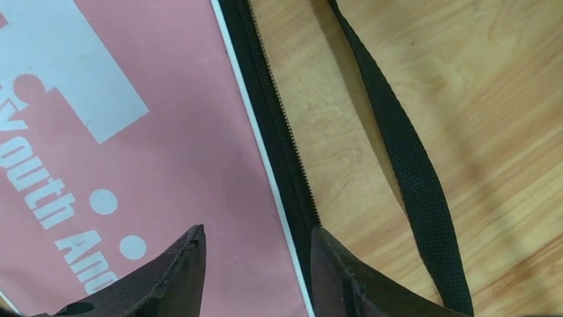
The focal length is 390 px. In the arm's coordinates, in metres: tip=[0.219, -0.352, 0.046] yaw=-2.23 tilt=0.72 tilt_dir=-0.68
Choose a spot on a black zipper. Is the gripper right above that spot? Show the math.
Black zipper: pixel (298, 202)
Where the gripper would land: (257, 217)
Gap right in the image ≈ 0.019 m
Gap up in the image ≈ 0.007 m
Image right, in the arm's axes = (cos(yaw), sin(yaw)) = (cos(-2.23), sin(-2.23)) = (-0.612, -0.790)
Image up, in the arm's axes = (-sin(yaw), cos(yaw)) = (0.790, -0.612)
Move = gap right * image right + gap up * image up = 0.019 * (-0.612, -0.790) + 0.007 * (0.790, -0.612) = (-0.006, -0.019) m
Goal = tip + move = (0.219, -0.352) + (-0.006, -0.019) = (0.213, -0.371) m
Distance to move = sqrt((-0.006)^2 + (-0.019)^2) = 0.01992 m
Lined up (within 0.02 m)? 0.01992 < 0.02, so yes
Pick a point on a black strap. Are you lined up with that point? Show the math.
Black strap: pixel (425, 203)
Where the gripper would land: (257, 217)
Gap right in the image ≈ 0.081 m
Gap up in the image ≈ 0.005 m
Image right, in the arm's axes = (cos(yaw), sin(yaw)) = (cos(-2.23), sin(-2.23)) = (-0.612, -0.790)
Image up, in the arm's axes = (-sin(yaw), cos(yaw)) = (0.790, -0.612)
Move = gap right * image right + gap up * image up = 0.081 * (-0.612, -0.790) + 0.005 * (0.790, -0.612) = (-0.046, -0.067) m
Goal = tip + move = (0.219, -0.352) + (-0.046, -0.067) = (0.173, -0.419) m
Distance to move = sqrt((-0.046)^2 + (-0.067)^2) = 0.081 m
Lined up (within 0.02 m)? 0.081 >= 0.02, so no
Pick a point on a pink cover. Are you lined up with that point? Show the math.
Pink cover: pixel (68, 144)
Where the gripper would land: (257, 217)
Gap right in the image ≈ -0.079 m
Gap up in the image ≈ 0.032 m
Image right, in the arm's axes = (cos(yaw), sin(yaw)) = (cos(-2.23), sin(-2.23)) = (-0.612, -0.790)
Image up, in the arm's axes = (-sin(yaw), cos(yaw)) = (0.790, -0.612)
Move = gap right * image right + gap up * image up = -0.079 * (-0.612, -0.790) + 0.032 * (0.790, -0.612) = (0.074, 0.043) m
Goal = tip + move = (0.219, -0.352) + (0.074, 0.043) = (0.293, -0.309) m
Distance to move = sqrt(0.074^2 + 0.043^2) = 0.086 m
Lined up (within 0.02 m)? 0.086 >= 0.02, so no
